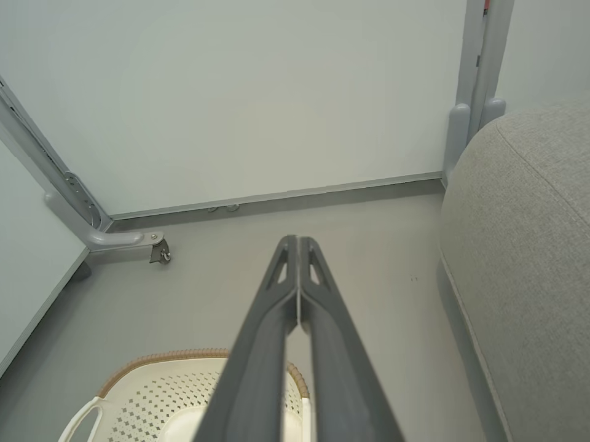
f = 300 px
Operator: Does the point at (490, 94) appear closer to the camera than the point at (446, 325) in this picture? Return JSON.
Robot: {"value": false}
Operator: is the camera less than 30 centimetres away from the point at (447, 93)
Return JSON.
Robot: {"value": false}
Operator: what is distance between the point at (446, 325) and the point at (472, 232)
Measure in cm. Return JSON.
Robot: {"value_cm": 24.5}
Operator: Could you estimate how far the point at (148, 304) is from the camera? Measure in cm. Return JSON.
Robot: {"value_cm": 72.6}
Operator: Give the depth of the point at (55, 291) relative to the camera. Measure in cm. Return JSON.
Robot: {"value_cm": 69.6}
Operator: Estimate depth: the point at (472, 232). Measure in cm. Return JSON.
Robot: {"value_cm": 37.3}
